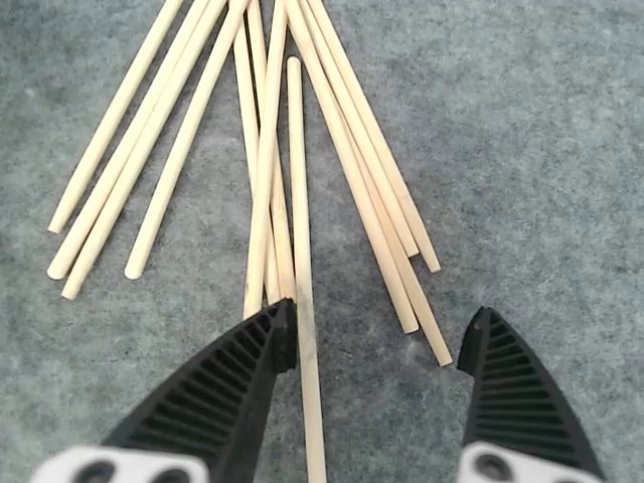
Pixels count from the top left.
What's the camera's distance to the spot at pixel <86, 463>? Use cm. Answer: 7.0 cm.
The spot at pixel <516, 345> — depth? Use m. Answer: Roughly 0.110 m from the viewpoint.
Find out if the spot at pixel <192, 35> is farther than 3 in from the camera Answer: yes
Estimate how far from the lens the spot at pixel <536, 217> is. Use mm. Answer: Roughly 174 mm.
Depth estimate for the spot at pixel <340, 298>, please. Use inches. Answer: I'd estimate 6.4 in.
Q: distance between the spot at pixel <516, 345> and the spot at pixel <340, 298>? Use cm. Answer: roughly 6.6 cm
